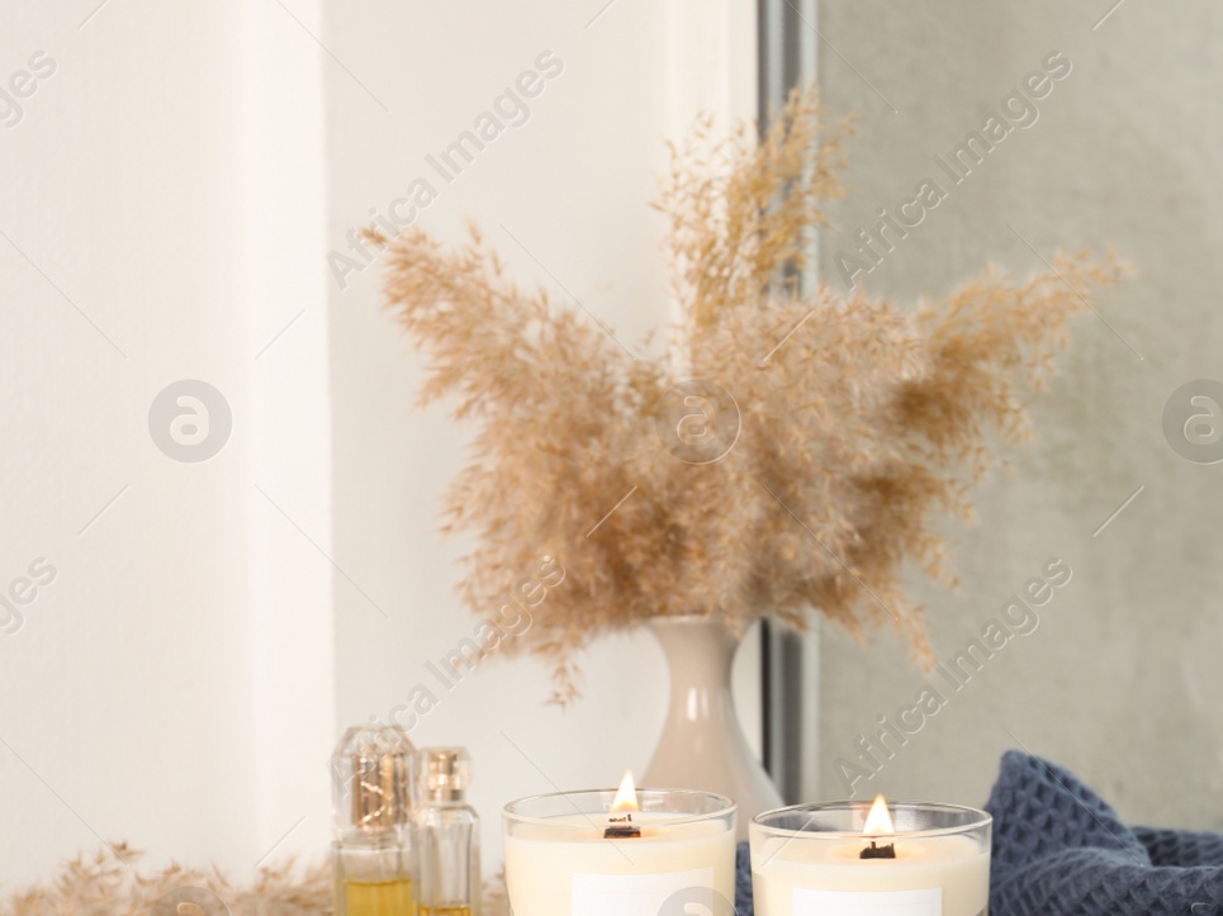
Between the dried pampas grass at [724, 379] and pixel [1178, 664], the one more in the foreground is the dried pampas grass at [724, 379].
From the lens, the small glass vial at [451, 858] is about 35.5 in away.
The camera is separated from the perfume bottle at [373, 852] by 35.6 in.
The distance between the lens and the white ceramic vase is 40.6 in.
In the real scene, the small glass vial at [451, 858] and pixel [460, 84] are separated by 15.2 in, point to point.
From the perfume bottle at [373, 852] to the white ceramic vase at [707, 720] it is 6.8 in.
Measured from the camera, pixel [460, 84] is 43.2 in away.
